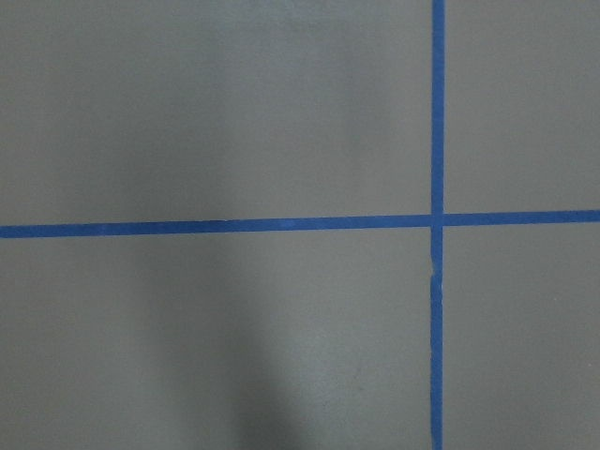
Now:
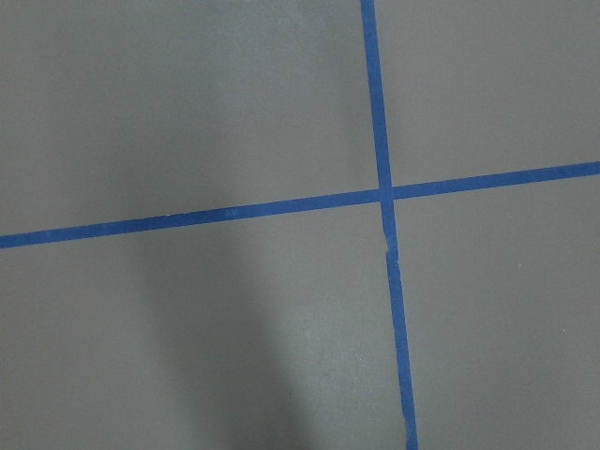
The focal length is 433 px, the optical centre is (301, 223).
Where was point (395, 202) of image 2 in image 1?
[444, 228]
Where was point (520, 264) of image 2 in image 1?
[556, 299]
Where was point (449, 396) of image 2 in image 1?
[476, 419]
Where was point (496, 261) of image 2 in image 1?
[533, 293]
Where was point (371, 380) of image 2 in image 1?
[403, 397]
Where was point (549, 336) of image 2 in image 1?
[576, 370]
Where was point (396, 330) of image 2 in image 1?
[432, 351]
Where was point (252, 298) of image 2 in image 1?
[298, 307]
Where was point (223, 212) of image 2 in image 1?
[279, 221]
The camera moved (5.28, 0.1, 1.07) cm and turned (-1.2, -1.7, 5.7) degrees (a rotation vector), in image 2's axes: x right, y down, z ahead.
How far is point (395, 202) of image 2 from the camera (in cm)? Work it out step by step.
Same point in image 1: (444, 228)
Lens distortion: small
Corrected for the turn = (444, 228) rotated by (1.2, 1.7, -5.7) degrees = (458, 204)
Shift in x = 458 - 395 = 63 px
Pixels from centre = 458 - 301 = 157 px
Depth = (focal length × move right - pixels from centre × move ahead) / shift = (433 × 5.28 - 157 × 1.07) / 63 = (2286.24 - 167.99) / 63 = 2118.25 / 63 = 33.6 cm
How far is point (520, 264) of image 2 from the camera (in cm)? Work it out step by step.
Same point in image 1: (556, 299)
Lens distortion: small
Corrected for the turn = (556, 299) rotated by (1.2, 1.7, -5.7) degrees = (579, 264)
Shift in x = 579 - 520 = 59 px
Pixels from centre = 579 - 301 = 278 px
Depth = (focal length × move right - pixels from centre × move ahead) / shift = (433 × 5.28 - 278 × 1.07) / 59 = (2286.24 - 297.46) / 59 = 1988.78 / 59 = 33.7 cm
